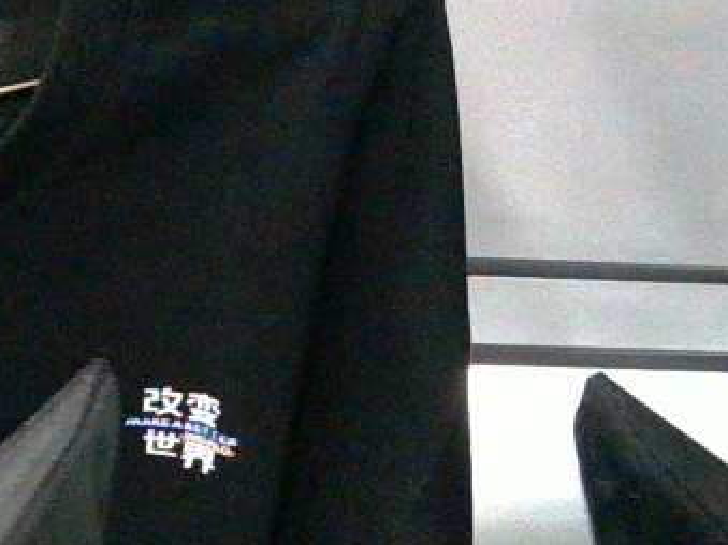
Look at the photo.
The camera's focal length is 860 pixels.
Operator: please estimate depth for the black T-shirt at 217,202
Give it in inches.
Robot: Approximately 10.5 in.
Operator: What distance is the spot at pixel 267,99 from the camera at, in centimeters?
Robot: That's 25.1 cm.
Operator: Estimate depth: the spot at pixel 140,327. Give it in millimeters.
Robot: The camera is 290 mm from the spot at pixel 140,327.
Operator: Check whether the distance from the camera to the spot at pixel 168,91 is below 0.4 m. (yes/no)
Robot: Yes.
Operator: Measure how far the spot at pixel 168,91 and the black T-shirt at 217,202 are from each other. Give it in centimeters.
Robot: Approximately 4.3 cm.
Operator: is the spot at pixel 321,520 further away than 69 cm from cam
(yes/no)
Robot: No.
